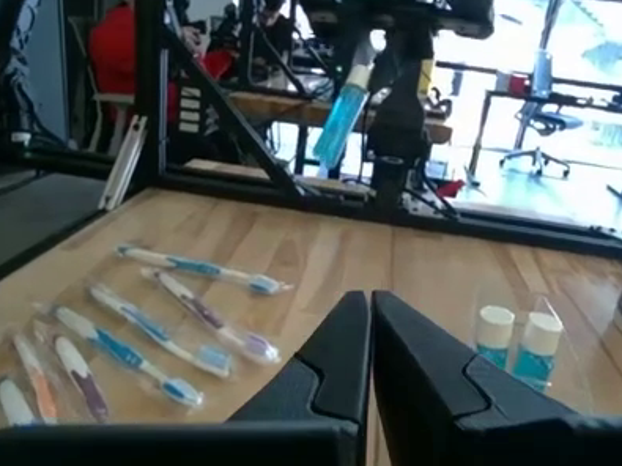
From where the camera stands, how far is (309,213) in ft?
2.421

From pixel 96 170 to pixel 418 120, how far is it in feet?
1.587

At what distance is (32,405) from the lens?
13.38 inches

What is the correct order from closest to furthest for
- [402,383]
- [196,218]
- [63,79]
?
[402,383]
[196,218]
[63,79]

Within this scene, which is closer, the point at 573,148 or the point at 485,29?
the point at 485,29

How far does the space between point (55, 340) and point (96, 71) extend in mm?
1943

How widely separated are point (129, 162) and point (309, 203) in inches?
10.03

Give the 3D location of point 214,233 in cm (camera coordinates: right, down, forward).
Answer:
(-11.8, 0.1, 63.9)

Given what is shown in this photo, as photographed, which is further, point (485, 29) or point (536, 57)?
point (536, 57)

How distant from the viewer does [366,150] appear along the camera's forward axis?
2.398 ft

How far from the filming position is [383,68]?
1.437 feet

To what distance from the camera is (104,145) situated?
6.805 ft

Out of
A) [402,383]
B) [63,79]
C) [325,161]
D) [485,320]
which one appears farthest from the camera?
[63,79]

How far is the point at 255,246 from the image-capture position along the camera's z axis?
0.619 metres

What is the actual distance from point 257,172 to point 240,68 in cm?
118.8

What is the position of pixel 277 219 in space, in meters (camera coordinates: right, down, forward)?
(-0.045, -0.019, 0.707)

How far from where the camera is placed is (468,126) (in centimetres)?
434.8

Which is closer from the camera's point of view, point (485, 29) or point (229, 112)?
point (485, 29)

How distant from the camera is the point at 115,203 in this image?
68.8 centimetres

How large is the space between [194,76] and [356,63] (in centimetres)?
35.4

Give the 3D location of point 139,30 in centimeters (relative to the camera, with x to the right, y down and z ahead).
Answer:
(-23.0, -27.2, 69.3)

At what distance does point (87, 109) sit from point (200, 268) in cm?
198.0

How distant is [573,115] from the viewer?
4090mm
